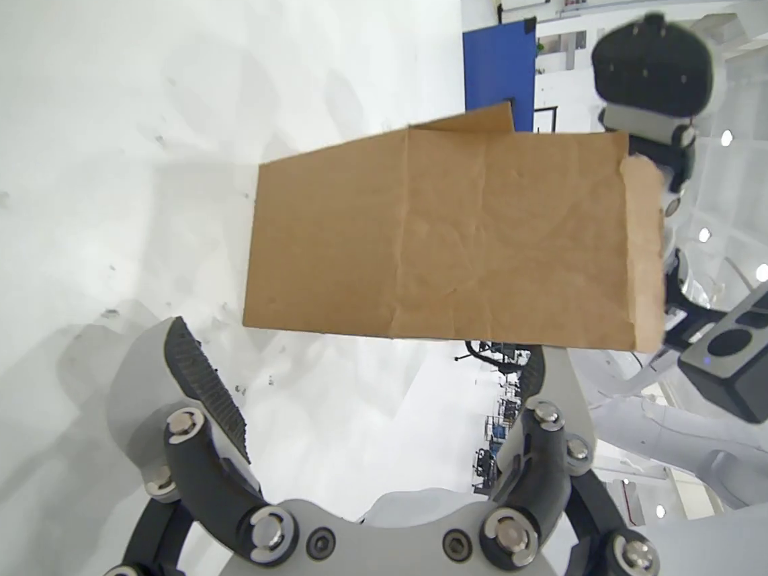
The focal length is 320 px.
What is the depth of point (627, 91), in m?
0.147
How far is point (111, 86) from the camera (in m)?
0.093
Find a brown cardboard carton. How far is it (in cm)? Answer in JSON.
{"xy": [463, 227], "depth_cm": 12.2}
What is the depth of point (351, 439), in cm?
26.6
